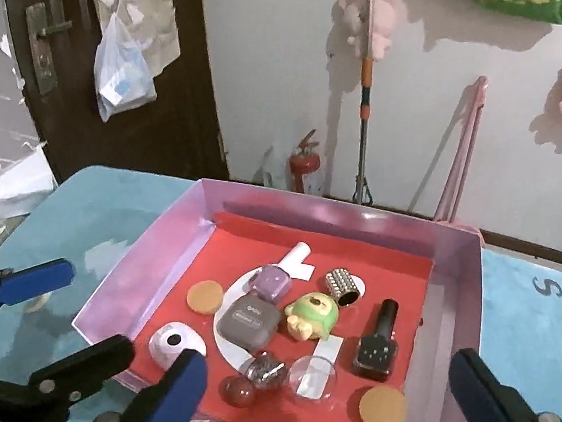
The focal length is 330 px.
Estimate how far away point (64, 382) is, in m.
0.096
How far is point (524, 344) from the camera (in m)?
0.287
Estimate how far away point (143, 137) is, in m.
0.972
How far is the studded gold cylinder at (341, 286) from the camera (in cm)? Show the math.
Real span ~ 3.9 cm
Endpoints: (332, 269), (351, 304)
Apparent span = sqrt((351 - 332)**2 + (304 - 269)**2) = 40 px
Distance from the camera = focal length * real span / apparent span = 330 * 3.9 / 40 = 32.2 cm
